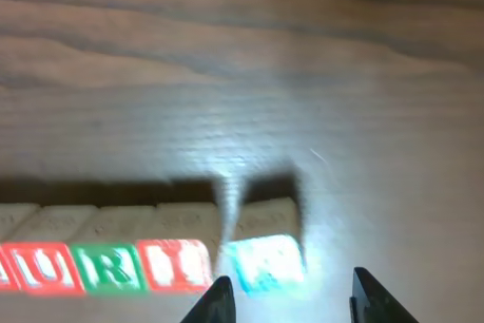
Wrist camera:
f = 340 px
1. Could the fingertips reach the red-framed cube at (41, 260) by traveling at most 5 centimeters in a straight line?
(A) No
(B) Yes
(A)
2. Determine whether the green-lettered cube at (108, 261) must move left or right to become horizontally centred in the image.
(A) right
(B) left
(A)
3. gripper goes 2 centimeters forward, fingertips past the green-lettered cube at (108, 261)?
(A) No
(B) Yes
(A)
